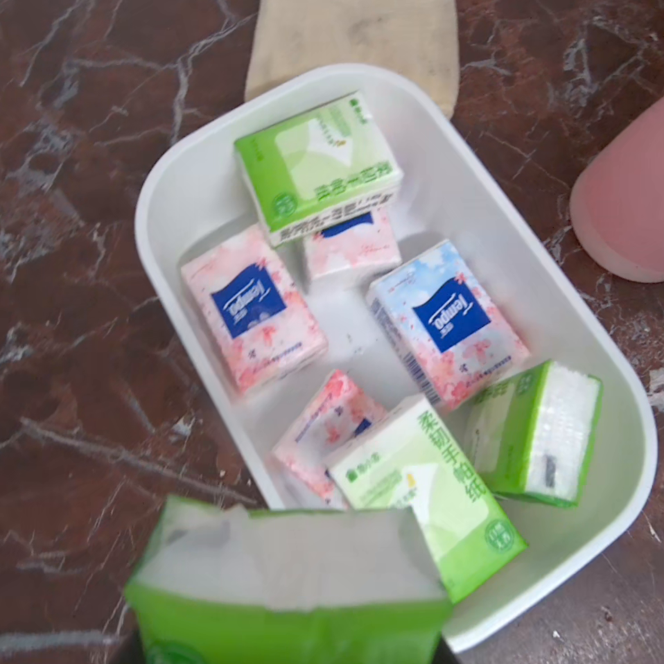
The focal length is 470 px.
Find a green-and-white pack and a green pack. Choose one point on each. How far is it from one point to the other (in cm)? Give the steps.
Green-and-white pack: pixel (320, 168), depth ≈ 23.4 cm
Green pack: pixel (533, 414), depth ≈ 19.1 cm
Offset across the image ≈ 13.7 cm
Depth offset = 23.4 − 19.1 = 4.3 cm
Total distance = √(offset across the image² + depth offset²) = √(13.7² + 4.3²) = 14.4 cm
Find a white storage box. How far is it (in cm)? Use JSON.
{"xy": [196, 203], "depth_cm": 26.3}
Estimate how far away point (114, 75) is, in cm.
32.0
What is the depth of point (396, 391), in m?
0.266
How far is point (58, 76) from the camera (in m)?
0.319
